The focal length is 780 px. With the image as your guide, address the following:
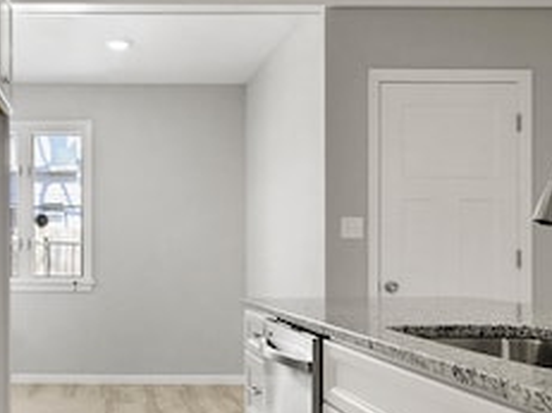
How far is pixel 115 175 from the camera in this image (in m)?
6.42

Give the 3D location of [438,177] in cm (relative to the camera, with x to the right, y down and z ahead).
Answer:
(89, -15, 480)

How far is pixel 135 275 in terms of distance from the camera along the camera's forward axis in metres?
6.43

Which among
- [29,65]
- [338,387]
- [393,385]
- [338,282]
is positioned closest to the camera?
[393,385]

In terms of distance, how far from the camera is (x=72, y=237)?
6350 mm

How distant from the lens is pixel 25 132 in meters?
6.23

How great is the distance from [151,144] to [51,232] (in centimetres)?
112

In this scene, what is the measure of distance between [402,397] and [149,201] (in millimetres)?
5104

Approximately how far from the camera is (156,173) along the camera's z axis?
651 cm

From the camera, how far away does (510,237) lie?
15.9 ft

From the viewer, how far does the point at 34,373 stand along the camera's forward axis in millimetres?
6198

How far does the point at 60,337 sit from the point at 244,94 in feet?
8.43

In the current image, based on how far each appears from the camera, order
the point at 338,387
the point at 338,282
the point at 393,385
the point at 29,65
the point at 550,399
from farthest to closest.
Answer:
the point at 29,65
the point at 338,282
the point at 338,387
the point at 393,385
the point at 550,399

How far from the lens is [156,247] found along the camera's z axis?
6477 mm

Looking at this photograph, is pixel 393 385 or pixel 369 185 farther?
pixel 369 185

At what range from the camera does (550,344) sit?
1953mm

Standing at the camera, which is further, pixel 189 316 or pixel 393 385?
pixel 189 316

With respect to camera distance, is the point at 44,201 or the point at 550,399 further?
the point at 44,201

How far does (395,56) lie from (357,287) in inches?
52.9

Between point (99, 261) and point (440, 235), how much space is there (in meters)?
2.87

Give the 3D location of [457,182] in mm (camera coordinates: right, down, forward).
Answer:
(994, -127, 4828)

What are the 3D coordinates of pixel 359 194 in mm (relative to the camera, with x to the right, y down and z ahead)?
(443, -61, 4677)

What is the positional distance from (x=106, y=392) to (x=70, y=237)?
1350mm
